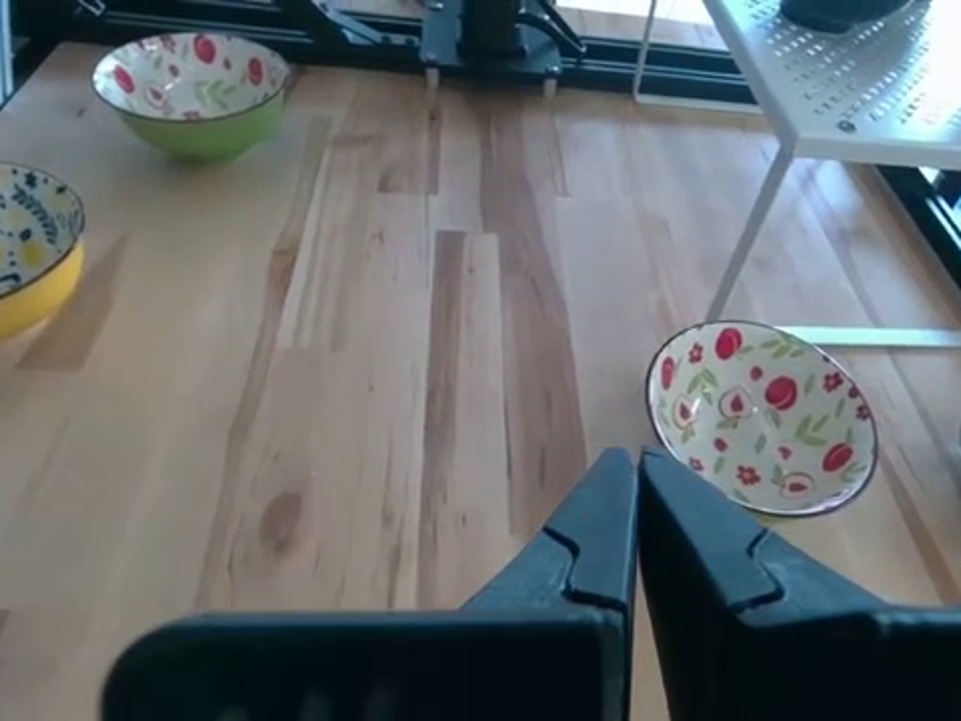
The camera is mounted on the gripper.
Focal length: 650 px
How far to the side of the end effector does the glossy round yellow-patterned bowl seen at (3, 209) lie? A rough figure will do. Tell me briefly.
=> Probably 34 centimetres left.
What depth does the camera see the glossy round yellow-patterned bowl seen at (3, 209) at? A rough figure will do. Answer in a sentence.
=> The camera is 36 centimetres from the glossy round yellow-patterned bowl seen at (3, 209).
